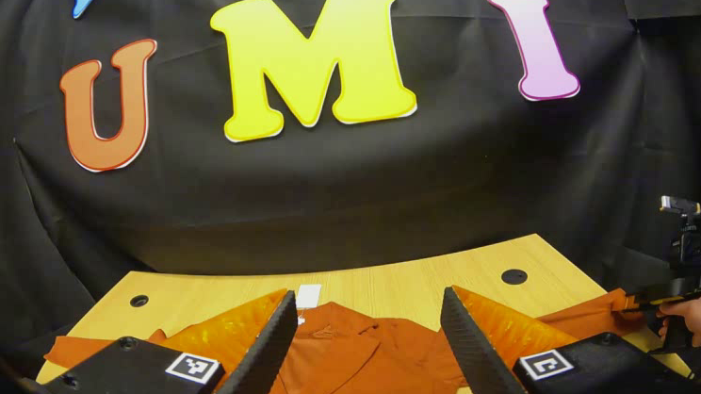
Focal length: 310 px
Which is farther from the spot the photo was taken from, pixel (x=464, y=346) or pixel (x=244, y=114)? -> pixel (x=244, y=114)
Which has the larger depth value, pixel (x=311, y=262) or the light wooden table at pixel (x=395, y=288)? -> pixel (x=311, y=262)
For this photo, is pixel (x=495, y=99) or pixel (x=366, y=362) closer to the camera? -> pixel (x=366, y=362)
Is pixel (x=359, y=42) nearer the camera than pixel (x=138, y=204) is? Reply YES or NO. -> YES
